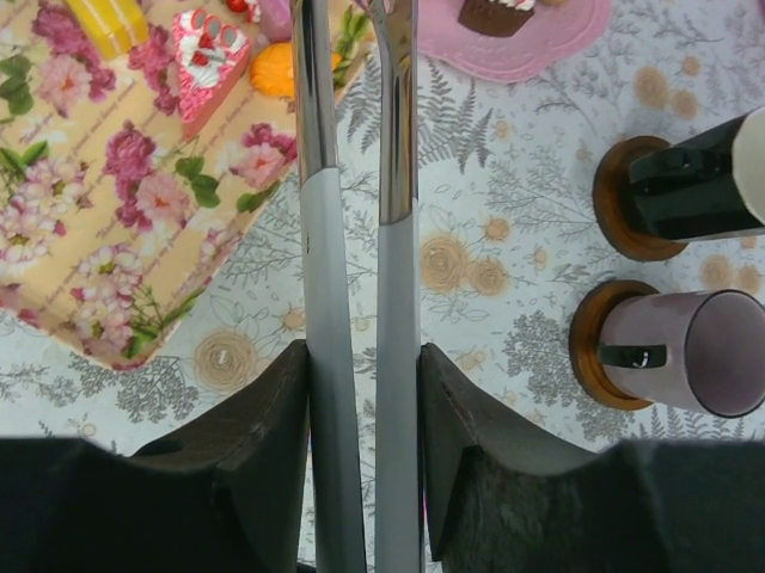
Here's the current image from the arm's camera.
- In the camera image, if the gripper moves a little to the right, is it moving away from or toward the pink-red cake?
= away from
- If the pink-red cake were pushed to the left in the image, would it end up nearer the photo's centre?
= no
